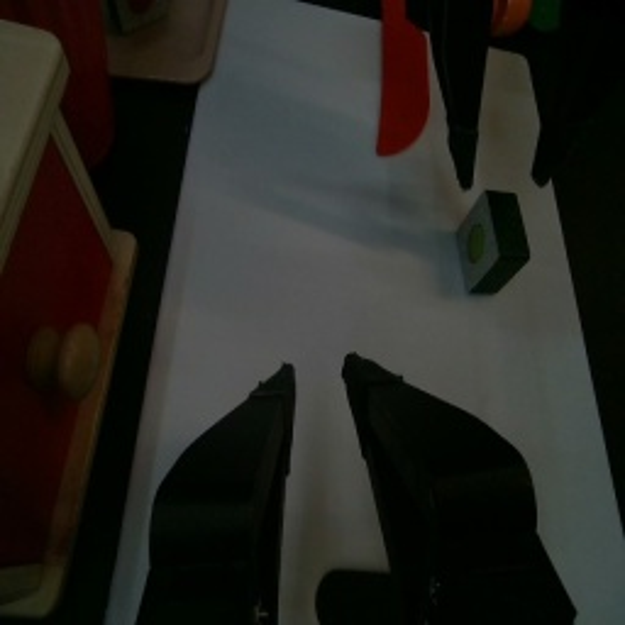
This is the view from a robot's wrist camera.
Are the camera and the red knife at [399, 89] separated by more than 8 inches? Return a boolean.
True
Estimate the true distance between the spot at [262, 447] and the spot at [111, 550]. I need it in inches. Round it.
I get 6 inches.
Please tell me the depth of the spot at [93, 72] as seen from the camera. I need it in inches. Round it.
I'd say 8 inches.
Distance from camera to the spot at [286, 377]: does it exceed 2 inches? Return a boolean.
True
Is the spot at [111, 550] at a shallower depth than the spot at [465, 245]? Return a boolean.
True
What's the as-the-crow-flies distance from the spot at [93, 72] to the red knife at [399, 89]? I need it in inches. Round it.
Close to 8 inches.
